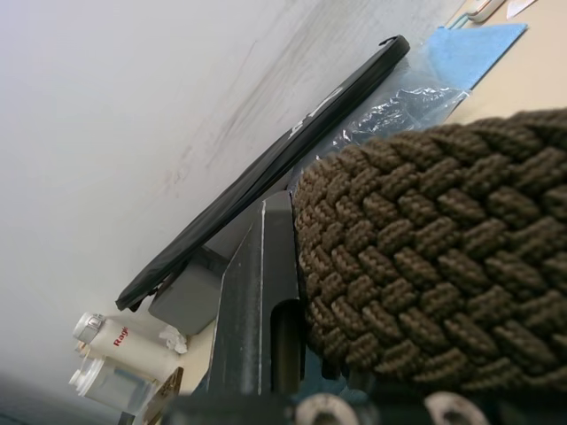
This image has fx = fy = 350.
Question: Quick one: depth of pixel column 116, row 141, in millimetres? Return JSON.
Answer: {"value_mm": 637}

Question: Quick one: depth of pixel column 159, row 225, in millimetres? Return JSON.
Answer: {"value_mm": 705}

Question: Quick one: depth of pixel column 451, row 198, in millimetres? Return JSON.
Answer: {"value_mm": 65}

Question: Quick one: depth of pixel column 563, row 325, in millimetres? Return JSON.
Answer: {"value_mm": 53}

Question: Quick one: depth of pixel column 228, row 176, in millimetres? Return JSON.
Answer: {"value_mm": 693}

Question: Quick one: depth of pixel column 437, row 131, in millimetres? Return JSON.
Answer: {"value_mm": 66}

